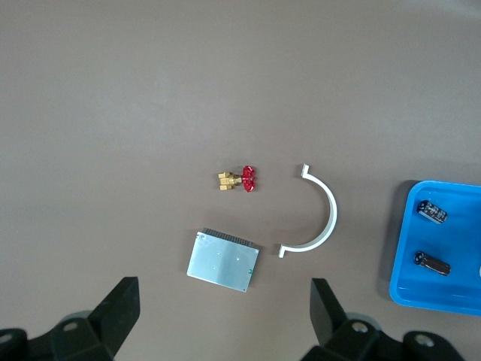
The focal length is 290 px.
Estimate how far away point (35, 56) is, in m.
0.596
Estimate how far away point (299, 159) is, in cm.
59.5
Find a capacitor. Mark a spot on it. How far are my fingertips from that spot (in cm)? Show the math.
Where the fingertips would meet: pixel (224, 293), depth ≈ 16.4 cm
Capacitor: pixel (432, 263), depth ≈ 58.4 cm
Forward = object depth − fingertip depth = 58.4 − 16.4 = 42.0 cm
Right of the fingertips ≈ 39.4 cm
Down from the fingertips ≈ 9.9 cm
Straight-line distance = √(forward² + right² + down²) = √(42.0² + 39.4² + 9.9²) = 58.4 cm
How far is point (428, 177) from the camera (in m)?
0.586
